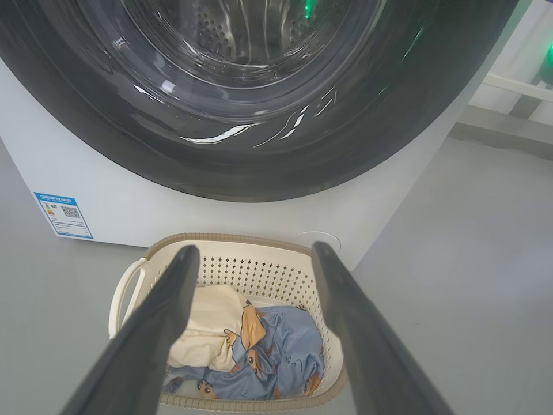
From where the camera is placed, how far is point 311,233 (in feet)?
1.59

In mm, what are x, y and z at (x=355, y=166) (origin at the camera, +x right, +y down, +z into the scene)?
(90, -46, 333)

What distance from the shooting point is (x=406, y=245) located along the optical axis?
68.1 centimetres

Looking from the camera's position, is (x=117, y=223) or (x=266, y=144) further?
(x=117, y=223)

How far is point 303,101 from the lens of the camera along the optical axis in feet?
1.05

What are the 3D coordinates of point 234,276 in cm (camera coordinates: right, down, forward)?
(-7.0, 11.4, 47.3)

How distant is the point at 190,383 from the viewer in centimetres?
37.3

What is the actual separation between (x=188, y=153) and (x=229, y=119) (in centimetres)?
6.3

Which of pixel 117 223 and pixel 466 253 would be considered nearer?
pixel 117 223

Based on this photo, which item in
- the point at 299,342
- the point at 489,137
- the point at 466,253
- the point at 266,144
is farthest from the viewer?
the point at 489,137

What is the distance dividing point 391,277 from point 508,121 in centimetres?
113.6

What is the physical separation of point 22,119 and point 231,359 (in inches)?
15.67

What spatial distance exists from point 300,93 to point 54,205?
0.41 metres

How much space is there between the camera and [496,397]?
466 millimetres

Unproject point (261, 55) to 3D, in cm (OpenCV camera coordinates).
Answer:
(-1.7, -17.6, 32.6)

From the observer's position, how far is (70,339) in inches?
15.98

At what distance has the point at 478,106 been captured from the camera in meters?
1.29

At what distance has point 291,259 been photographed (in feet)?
1.48

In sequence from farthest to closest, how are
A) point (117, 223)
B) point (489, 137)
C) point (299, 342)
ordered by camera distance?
point (489, 137), point (117, 223), point (299, 342)

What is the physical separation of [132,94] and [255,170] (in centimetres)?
15.8

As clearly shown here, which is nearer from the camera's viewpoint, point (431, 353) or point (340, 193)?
point (340, 193)

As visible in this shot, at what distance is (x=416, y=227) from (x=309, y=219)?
16.05 inches

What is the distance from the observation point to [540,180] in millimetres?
1064
